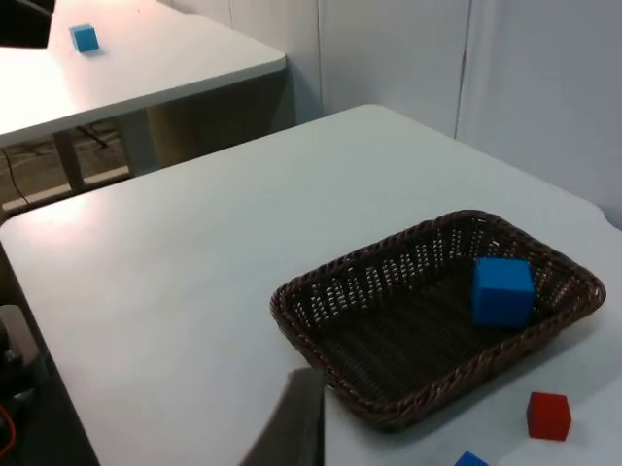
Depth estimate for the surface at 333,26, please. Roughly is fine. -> 1149 millimetres
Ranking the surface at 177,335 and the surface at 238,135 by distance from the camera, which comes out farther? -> the surface at 238,135
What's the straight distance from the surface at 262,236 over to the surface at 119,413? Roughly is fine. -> 305 millimetres
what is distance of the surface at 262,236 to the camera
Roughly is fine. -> 781 millimetres
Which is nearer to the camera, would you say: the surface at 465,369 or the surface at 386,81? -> the surface at 465,369
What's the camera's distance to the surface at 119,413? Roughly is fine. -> 556 millimetres
